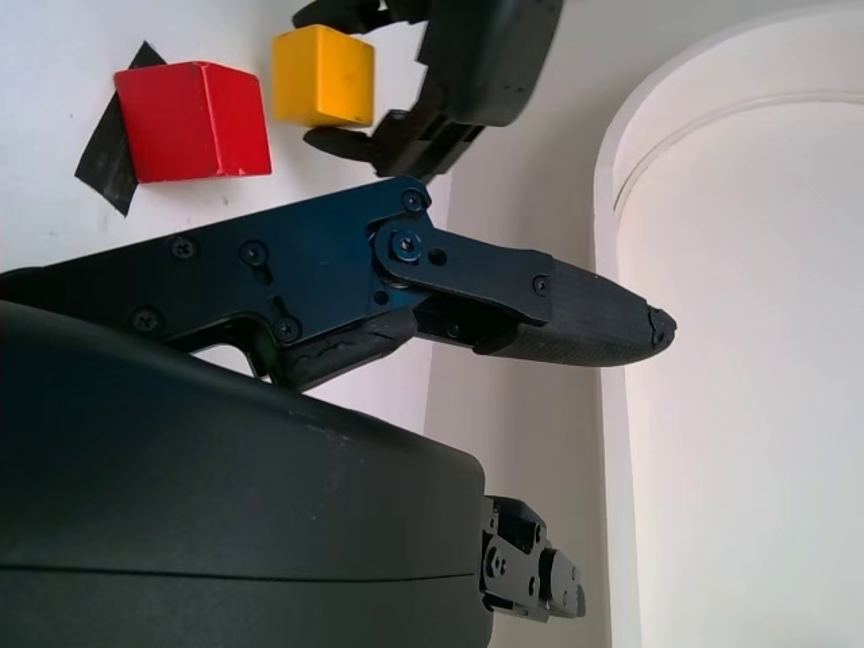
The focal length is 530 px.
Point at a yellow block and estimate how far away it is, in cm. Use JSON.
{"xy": [316, 93], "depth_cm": 34.2}
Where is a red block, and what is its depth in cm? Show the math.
Pixel: (193, 115)
Endpoints: (127, 130), (264, 113)
Apparent span = √((264 - 127)² + (130 - 113)²) = 138 px
Actual span ≈ 6.4 cm
Depth = focal length × actual span / apparent span = 530 × 6.4 / 138 = 24.6 cm
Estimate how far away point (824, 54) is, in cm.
72.0
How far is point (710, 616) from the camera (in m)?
0.532
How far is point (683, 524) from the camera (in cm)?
56.5
